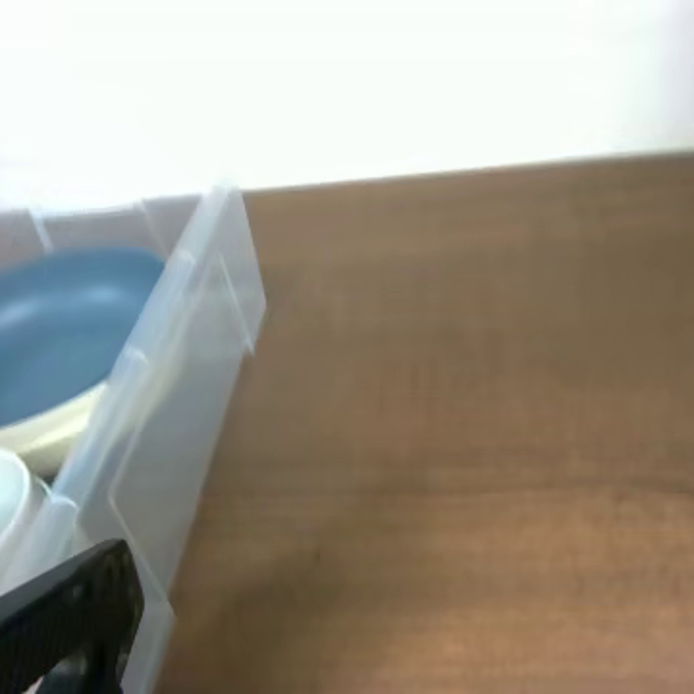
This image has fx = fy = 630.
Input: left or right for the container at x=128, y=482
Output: Left.
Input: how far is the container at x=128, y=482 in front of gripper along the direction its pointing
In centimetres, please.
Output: ~17.2 centimetres.
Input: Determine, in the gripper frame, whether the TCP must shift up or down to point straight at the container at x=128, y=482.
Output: Down.
